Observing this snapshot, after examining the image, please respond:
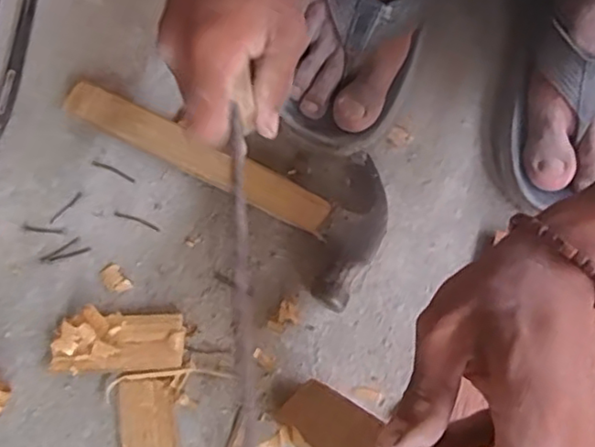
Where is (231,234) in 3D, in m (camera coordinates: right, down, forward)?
(-0.047, 0.007, 0.449)

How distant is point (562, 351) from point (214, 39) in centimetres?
21.3

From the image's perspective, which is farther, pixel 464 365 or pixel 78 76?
pixel 78 76

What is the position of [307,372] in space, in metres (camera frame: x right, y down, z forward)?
(0.006, 0.096, 0.420)

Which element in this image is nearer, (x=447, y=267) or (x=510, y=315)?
(x=510, y=315)

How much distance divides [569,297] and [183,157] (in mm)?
269

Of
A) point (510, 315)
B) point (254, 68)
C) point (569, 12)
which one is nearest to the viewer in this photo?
point (510, 315)

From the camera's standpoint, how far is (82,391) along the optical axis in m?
0.42

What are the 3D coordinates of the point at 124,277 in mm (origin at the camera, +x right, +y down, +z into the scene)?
(-119, 36, 438)

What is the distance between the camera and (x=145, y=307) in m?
0.44

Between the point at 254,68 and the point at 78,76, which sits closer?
the point at 254,68

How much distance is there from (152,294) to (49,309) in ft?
0.23

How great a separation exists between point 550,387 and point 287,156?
25.6 cm

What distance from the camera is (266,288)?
1.434 ft

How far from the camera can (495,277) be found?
0.895 ft

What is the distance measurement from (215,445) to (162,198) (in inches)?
6.69

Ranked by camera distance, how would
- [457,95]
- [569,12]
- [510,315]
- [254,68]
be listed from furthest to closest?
[457,95], [569,12], [254,68], [510,315]

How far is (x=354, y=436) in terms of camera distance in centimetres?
30.6

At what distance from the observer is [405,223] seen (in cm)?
44.4

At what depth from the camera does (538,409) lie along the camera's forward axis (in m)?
0.24

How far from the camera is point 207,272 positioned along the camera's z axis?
44.2cm

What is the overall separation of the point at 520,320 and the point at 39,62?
39.9cm

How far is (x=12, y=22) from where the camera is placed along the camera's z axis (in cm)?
48.9
